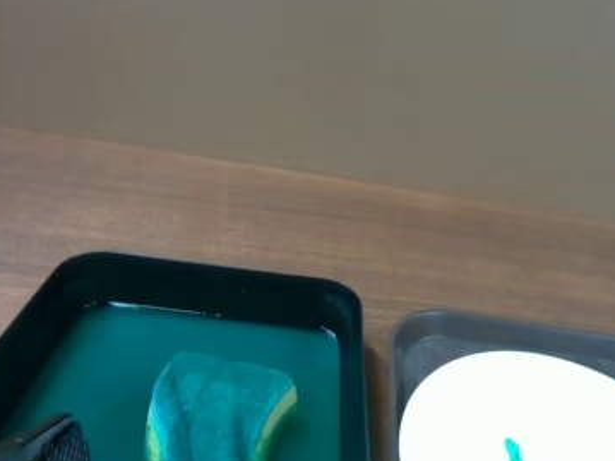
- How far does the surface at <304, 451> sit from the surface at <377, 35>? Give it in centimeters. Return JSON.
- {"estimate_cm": 40.5}
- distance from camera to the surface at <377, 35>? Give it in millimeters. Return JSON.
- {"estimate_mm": 544}
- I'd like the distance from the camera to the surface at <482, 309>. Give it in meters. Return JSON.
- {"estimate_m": 0.432}
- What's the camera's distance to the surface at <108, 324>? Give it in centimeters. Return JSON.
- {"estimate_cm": 36.2}
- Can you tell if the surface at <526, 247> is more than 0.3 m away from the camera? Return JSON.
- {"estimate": true}
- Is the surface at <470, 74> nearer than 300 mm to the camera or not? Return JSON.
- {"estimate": false}
